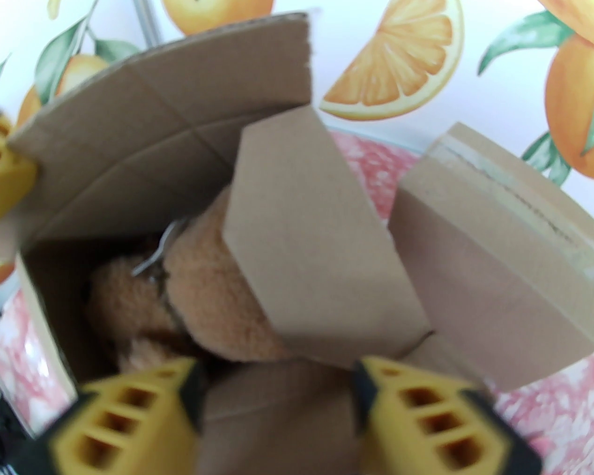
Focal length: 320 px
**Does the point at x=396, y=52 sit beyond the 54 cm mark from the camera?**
no

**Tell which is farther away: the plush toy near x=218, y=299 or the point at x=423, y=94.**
the point at x=423, y=94

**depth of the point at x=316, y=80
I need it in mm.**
498 mm

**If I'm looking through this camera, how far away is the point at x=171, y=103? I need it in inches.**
4.4 in

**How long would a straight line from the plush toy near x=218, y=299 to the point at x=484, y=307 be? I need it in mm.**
207 mm

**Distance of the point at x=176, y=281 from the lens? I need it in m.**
0.165 m

